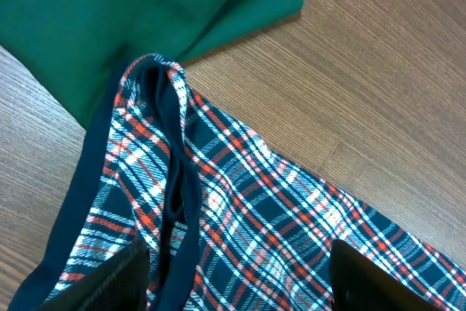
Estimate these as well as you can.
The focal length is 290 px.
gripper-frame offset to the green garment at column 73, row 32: 11 cm left, 6 cm up, 12 cm forward
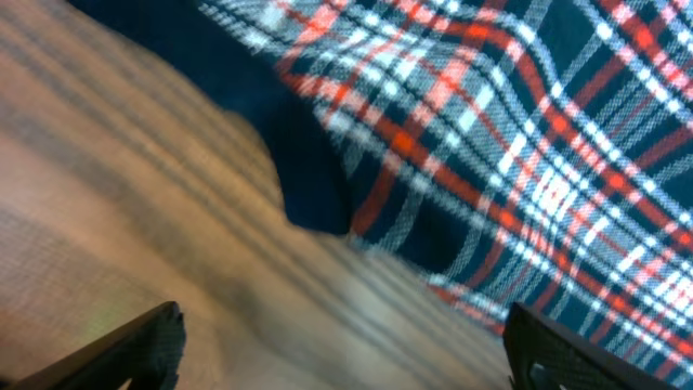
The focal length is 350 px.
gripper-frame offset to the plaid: 6 cm right, 5 cm up, 5 cm forward
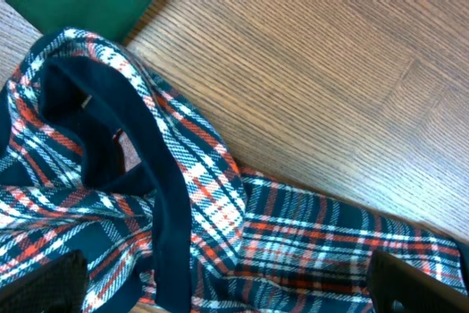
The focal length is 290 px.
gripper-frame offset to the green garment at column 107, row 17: 6 cm left, 7 cm up, 10 cm forward
